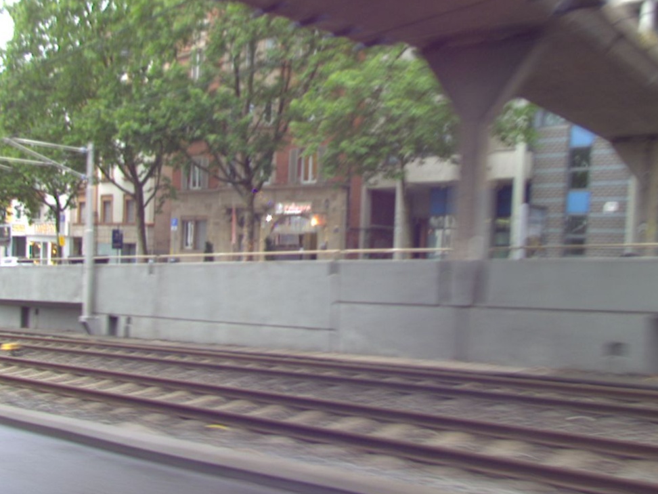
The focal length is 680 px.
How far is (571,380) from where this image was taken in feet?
36.2

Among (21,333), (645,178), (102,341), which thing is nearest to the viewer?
(102,341)

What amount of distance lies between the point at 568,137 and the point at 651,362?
20.2 m

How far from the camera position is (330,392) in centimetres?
1066

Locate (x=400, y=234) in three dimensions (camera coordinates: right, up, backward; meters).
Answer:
(3.41, 0.54, -33.50)

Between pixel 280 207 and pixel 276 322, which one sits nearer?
pixel 276 322

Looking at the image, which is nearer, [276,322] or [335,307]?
[335,307]

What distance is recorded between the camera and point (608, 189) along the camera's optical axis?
1124 inches

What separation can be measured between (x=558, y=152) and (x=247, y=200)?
1430cm

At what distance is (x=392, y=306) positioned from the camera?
13.9 metres

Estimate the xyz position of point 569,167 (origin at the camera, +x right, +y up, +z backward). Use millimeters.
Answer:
(10079, 3236, -29763)

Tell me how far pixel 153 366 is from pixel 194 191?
113ft

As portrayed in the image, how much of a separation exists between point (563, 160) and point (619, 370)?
1979 cm

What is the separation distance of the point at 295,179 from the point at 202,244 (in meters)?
9.32

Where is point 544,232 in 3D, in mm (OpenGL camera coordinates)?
(6754, 399, -22052)

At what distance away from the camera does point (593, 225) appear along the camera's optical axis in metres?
28.8

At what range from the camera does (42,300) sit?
2236 centimetres

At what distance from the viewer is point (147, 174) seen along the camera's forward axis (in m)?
41.3

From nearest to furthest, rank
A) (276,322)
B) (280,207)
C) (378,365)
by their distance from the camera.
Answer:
(378,365)
(276,322)
(280,207)

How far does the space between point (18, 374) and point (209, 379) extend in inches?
174

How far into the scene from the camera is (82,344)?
20.0 metres

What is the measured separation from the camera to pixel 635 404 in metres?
9.50

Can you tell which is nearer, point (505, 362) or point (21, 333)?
point (505, 362)
